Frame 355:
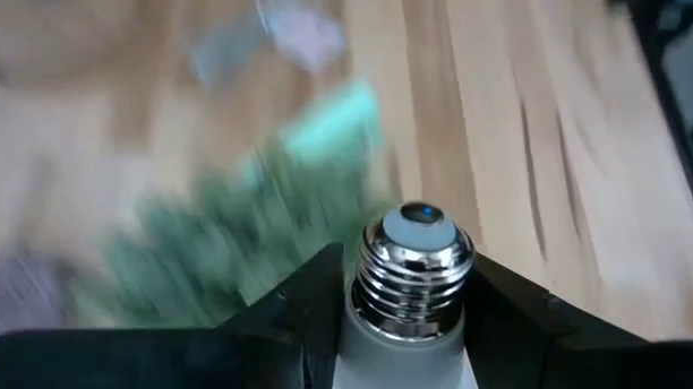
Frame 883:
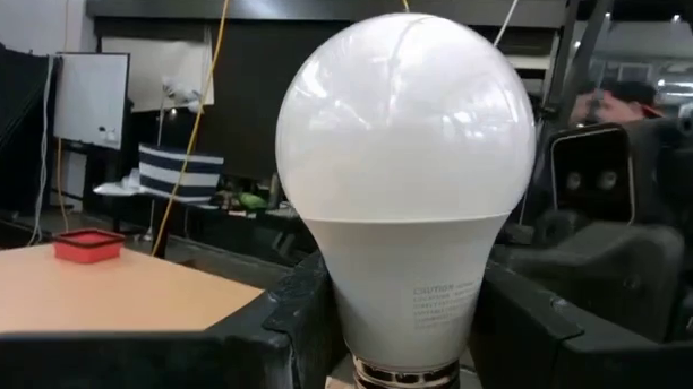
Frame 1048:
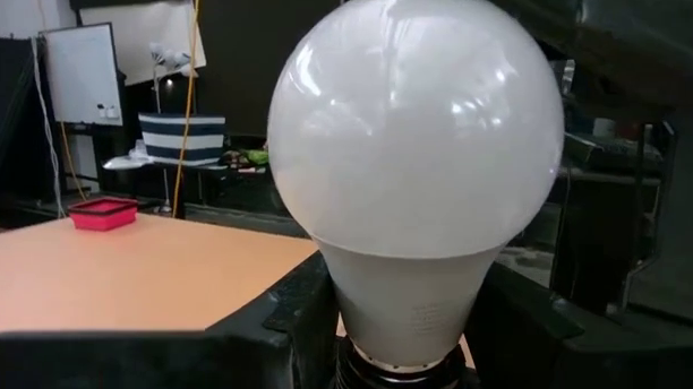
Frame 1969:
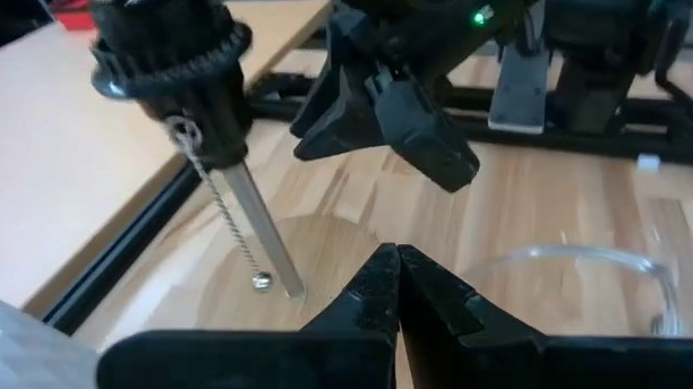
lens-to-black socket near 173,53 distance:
12.2 cm
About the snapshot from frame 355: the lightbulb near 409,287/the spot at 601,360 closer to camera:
the spot at 601,360
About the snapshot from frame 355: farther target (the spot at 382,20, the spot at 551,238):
the spot at 382,20
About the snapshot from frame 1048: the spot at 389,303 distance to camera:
7.1 cm
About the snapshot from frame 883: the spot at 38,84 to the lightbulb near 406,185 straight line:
450.1 cm
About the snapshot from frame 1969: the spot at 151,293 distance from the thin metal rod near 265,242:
16.2 cm
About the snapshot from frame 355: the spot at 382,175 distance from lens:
29.9 cm
